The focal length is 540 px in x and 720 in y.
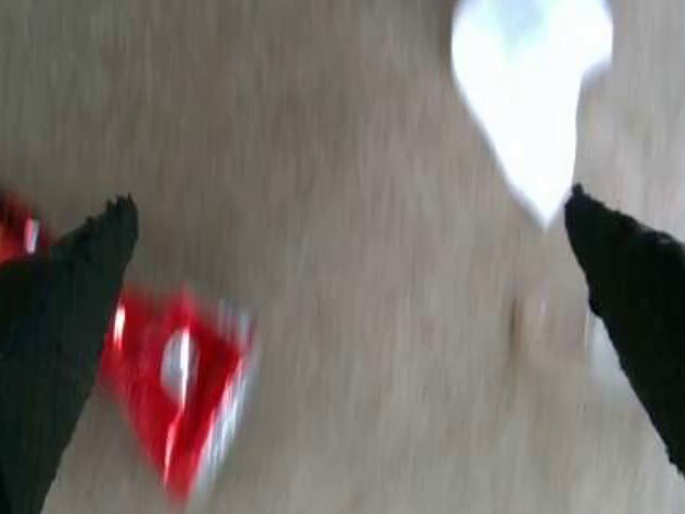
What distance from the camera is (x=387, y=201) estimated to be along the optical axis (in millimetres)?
305

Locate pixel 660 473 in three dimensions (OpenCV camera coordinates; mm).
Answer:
(224, 114, 394)

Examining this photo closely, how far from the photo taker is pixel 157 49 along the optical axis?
0.786 feet

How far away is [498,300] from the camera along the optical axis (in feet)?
1.110

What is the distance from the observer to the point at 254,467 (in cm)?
24.5

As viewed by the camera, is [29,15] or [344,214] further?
[344,214]

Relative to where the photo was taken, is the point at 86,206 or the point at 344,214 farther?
the point at 344,214

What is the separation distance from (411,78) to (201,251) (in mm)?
157

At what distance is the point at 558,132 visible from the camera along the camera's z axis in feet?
1.165

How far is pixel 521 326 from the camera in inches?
13.54

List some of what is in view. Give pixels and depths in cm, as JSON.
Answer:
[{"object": "can", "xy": [170, 383], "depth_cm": 17.9}]

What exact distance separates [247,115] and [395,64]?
103 mm

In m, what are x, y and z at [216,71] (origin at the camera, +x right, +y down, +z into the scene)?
(-0.062, -0.069, 0.256)

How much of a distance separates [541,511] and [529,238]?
0.414 feet

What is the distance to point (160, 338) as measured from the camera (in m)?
0.179

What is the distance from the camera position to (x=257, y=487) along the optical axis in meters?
0.244

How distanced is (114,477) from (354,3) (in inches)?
8.83

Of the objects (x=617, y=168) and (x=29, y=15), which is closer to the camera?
(x=29, y=15)
